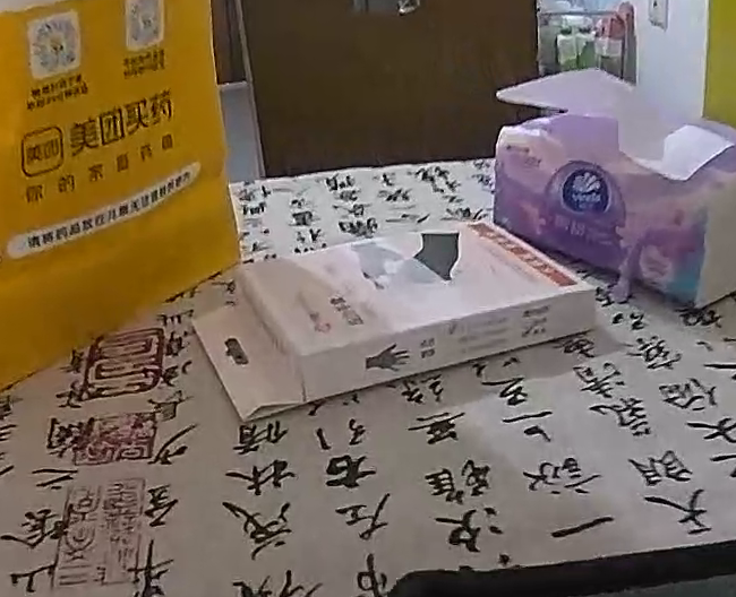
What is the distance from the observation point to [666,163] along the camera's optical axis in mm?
357

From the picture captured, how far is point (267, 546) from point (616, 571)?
4.16 inches

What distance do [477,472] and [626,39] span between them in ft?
6.168

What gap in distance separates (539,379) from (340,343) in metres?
0.080

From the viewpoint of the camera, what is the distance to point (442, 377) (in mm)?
337

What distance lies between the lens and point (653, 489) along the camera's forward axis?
0.264 meters

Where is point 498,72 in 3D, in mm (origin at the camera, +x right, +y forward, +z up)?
(173, 1112, 309)

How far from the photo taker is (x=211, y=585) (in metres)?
0.238

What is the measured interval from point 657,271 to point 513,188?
0.321ft

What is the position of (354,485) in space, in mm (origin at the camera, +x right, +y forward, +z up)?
(-4, 276, -62)

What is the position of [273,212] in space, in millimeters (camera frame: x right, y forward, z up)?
(-59, 526, 55)

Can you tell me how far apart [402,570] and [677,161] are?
225 millimetres

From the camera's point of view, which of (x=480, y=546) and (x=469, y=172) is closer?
(x=480, y=546)

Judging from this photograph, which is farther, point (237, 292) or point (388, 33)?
point (388, 33)

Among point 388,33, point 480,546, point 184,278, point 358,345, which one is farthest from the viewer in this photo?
point 388,33

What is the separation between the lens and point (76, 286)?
1.163ft

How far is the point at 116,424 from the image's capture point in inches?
12.47

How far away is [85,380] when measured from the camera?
349mm

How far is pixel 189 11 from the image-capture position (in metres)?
0.358

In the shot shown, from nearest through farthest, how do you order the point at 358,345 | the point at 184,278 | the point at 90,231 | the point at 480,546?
the point at 480,546 → the point at 358,345 → the point at 90,231 → the point at 184,278

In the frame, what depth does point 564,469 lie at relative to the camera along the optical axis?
277 mm

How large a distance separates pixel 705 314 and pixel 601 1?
6.433ft

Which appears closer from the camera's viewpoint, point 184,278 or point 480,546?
point 480,546
